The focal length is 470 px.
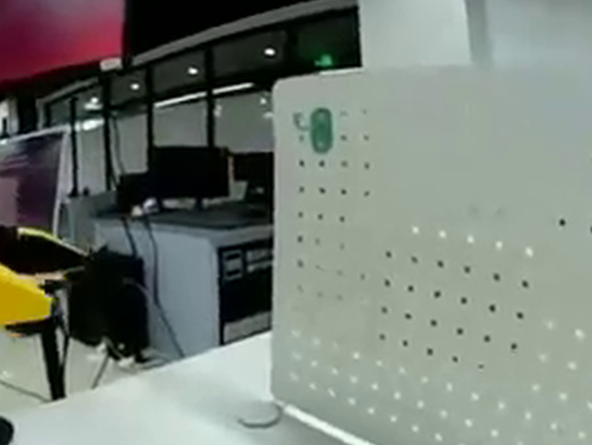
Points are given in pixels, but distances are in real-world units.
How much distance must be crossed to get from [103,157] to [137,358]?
3.56 meters

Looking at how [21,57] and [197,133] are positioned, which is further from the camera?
[197,133]

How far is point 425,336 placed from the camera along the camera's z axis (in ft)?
1.32

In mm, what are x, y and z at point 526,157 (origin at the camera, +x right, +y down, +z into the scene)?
(180, -58, 336)

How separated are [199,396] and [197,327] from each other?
1960mm

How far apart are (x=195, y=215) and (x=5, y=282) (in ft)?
9.00

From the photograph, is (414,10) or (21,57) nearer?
(21,57)

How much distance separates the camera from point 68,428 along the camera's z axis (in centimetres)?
43.7

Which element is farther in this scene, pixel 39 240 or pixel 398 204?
pixel 398 204

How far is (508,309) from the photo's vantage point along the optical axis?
0.35 meters

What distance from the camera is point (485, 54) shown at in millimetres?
2589

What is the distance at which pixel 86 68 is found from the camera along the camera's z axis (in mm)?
571

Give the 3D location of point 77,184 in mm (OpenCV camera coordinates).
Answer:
(-2689, -566, 5480)

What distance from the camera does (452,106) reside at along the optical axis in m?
0.37

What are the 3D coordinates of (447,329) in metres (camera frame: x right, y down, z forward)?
(0.134, 0.085, 0.388)

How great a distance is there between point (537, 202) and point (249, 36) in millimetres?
4478

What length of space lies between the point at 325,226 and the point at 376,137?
0.10 meters

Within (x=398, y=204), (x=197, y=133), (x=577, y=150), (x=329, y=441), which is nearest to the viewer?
(x=577, y=150)

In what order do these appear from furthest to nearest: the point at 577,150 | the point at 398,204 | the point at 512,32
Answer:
1. the point at 512,32
2. the point at 398,204
3. the point at 577,150

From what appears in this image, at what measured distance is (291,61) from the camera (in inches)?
162.83

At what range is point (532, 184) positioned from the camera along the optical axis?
335 mm

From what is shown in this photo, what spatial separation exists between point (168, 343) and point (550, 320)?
98.39 inches

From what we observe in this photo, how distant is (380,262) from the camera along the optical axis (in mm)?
430
